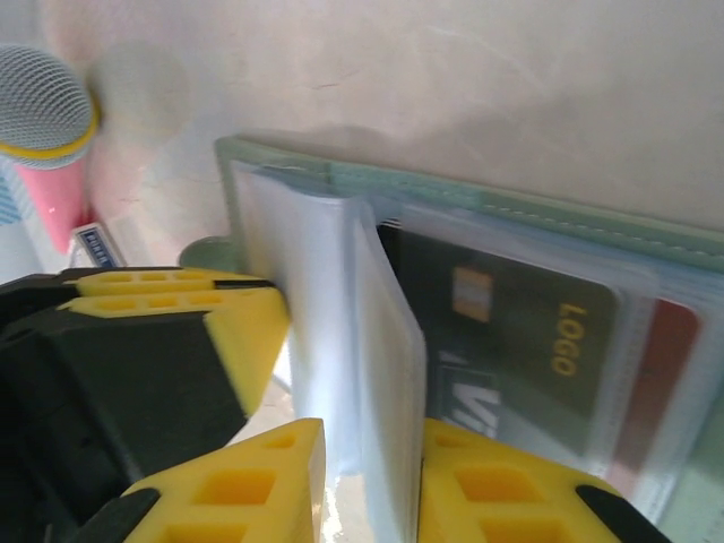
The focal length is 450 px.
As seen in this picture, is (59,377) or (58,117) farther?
(58,117)

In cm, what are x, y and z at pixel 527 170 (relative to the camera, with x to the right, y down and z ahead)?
(3.4, -2.0, 8.7)

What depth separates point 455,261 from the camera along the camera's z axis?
0.099 meters

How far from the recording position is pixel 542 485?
0.062 m

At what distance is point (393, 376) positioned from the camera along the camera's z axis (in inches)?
3.51

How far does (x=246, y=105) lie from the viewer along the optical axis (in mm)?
140

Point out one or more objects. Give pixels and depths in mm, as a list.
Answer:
- toy microphone (45, 96): 194 mm
- dark card (509, 328): 95 mm
- red card (670, 351): 77 mm

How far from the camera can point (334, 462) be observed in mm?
153

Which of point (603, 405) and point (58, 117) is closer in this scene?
point (603, 405)

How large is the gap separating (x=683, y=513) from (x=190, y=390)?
11.7cm

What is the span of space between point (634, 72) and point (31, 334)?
0.445 ft

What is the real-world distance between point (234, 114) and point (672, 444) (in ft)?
0.477

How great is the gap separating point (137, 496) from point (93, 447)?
69 millimetres

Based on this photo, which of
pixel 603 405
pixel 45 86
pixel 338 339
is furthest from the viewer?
pixel 45 86

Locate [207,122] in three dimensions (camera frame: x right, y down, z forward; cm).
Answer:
(-5.4, -5.4, 15.9)

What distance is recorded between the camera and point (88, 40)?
0.201 meters

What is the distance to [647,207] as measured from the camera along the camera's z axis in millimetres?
75

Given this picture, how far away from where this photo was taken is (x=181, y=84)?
16.1cm
